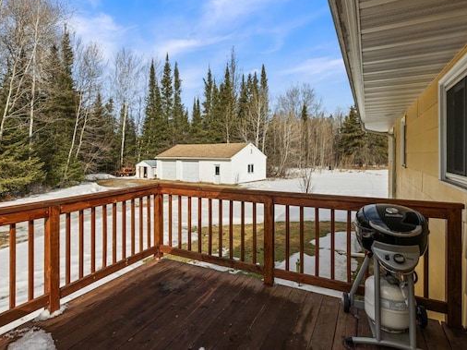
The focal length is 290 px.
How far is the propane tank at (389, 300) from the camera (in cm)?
180.5
